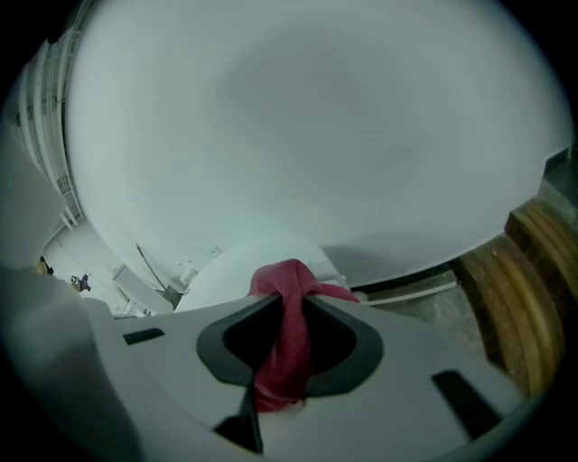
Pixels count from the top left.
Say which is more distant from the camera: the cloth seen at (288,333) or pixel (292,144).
pixel (292,144)
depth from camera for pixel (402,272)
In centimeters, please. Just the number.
42.2
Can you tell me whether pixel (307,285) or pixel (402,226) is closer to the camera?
pixel (307,285)
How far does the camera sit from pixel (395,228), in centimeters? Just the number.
32.1
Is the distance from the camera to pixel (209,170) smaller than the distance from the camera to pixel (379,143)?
No
